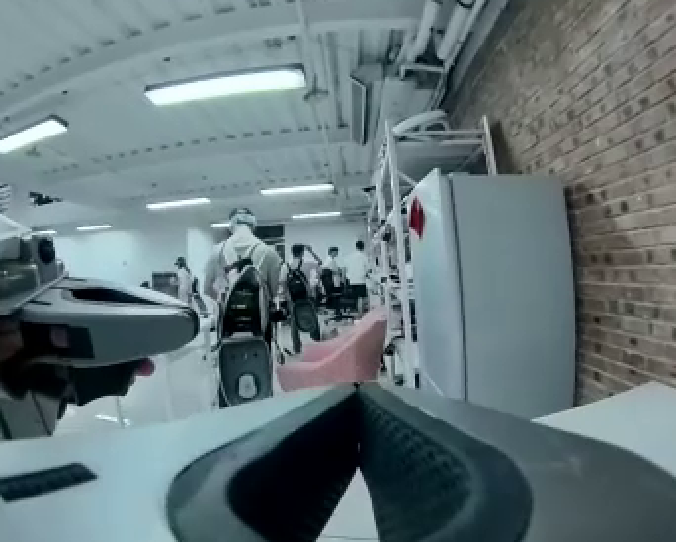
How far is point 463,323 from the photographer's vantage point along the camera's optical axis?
981mm

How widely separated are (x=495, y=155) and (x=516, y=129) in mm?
288

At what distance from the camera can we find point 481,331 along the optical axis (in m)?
0.981

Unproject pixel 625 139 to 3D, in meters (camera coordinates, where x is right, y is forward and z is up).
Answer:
(0.942, 0.664, 0.408)

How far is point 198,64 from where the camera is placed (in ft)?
6.500

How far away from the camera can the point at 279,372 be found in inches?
72.50

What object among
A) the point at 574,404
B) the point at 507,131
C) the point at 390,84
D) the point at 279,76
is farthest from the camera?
the point at 390,84

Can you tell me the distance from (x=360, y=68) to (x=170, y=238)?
3.928 m

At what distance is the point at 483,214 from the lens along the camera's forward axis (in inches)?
38.14

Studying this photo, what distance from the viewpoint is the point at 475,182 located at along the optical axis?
3.171ft

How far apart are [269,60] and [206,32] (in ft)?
2.188

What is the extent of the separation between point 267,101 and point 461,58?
1887 mm

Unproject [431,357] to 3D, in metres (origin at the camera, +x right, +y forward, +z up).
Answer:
(0.398, 1.232, -0.376)

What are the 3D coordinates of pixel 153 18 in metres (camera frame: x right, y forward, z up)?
(-1.287, 1.416, 1.638)

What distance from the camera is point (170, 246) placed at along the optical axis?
14.671ft

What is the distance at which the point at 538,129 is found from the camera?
112.0 centimetres

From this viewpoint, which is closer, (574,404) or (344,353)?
(574,404)

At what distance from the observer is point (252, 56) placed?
1978mm

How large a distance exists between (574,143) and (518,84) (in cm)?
52.5

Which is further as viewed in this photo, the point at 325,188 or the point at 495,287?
the point at 325,188

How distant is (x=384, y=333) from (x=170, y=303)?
1.817 m

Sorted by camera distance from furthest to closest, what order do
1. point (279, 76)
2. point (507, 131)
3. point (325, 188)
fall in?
point (325, 188)
point (279, 76)
point (507, 131)
